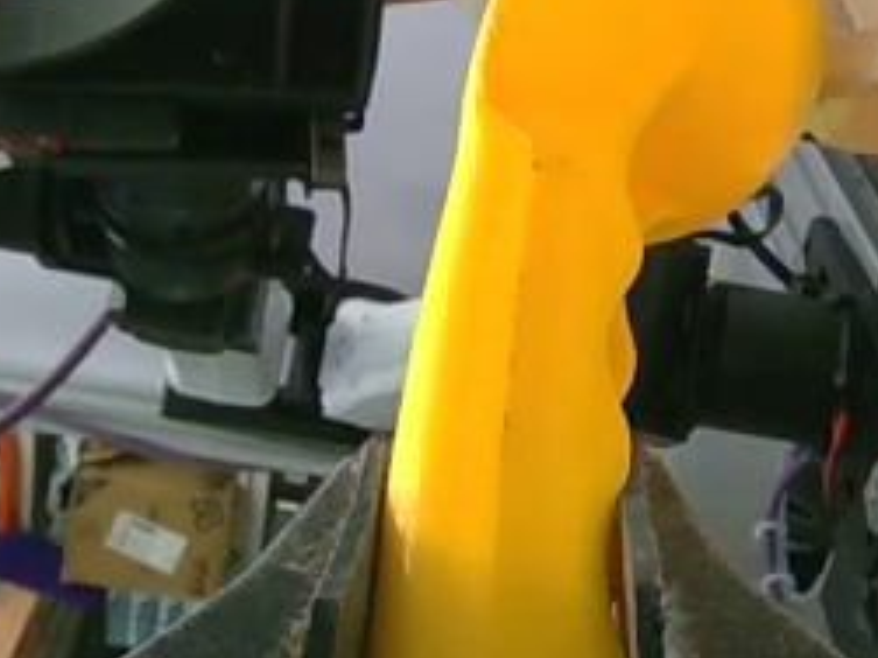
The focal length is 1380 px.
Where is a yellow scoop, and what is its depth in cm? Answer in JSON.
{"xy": [641, 85], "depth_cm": 17.2}
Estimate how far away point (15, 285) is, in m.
0.85
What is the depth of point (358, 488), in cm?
13.3
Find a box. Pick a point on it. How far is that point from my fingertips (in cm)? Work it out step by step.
Where the fingertips would meet: at (512, 483), depth: about 14.9 cm
Box: at (152, 523), depth: about 247.2 cm
Ahead = object depth - fingertip depth = 247.2 - 14.9 = 232.3 cm
Right of the fingertips: about -74.5 cm
Down from the fingertips: about 38.0 cm
Distance = sqrt(ahead^2 + right^2 + down^2) = sqrt(232.3^2 + (-74.5)^2 + 38.0^2) = 246.9 cm
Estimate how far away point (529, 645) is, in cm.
11.2
